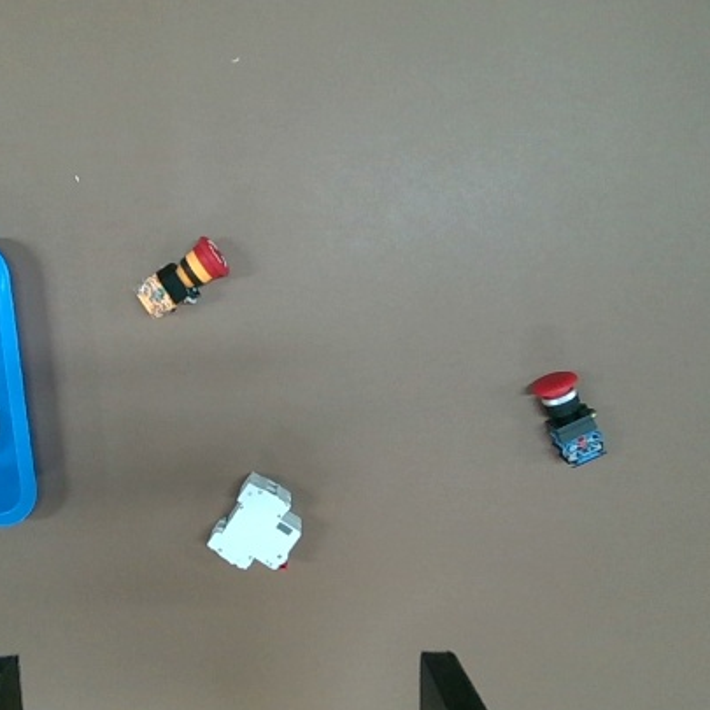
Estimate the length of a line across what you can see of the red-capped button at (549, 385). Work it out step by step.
Actual size ≈ 3.6 cm
Opposite edges: (532, 385), (575, 385)
Apparent size = 575 − 532 = 43 px
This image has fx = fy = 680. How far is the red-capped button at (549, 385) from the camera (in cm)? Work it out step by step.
Depth = focal length × actual size ÷ apparent size = 680 × 3.6 ÷ 43 = 56.9 cm
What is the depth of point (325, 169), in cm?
57.3
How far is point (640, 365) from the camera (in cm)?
59.2
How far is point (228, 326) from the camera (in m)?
0.609
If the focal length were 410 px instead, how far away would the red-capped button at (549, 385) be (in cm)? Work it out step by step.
Depth = focal length × actual size ÷ apparent size = 410 × 3.6 ÷ 43 = 34.3 cm
